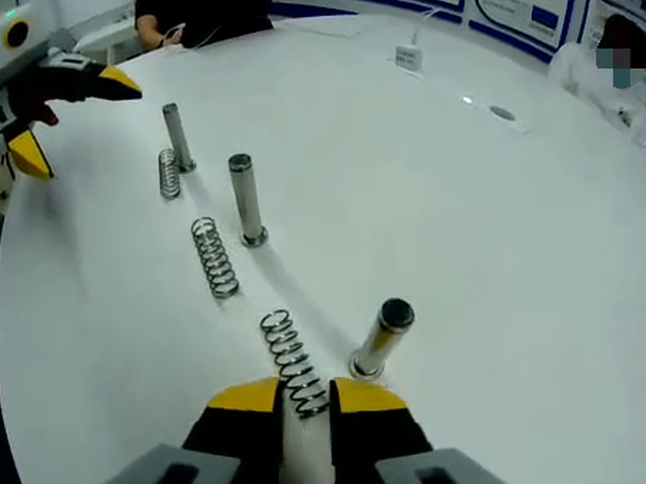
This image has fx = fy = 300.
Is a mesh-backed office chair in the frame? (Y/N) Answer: N
At which pixel can you see the table, and how far away, in millimetres? Answer: (446, 214), 201 millimeters
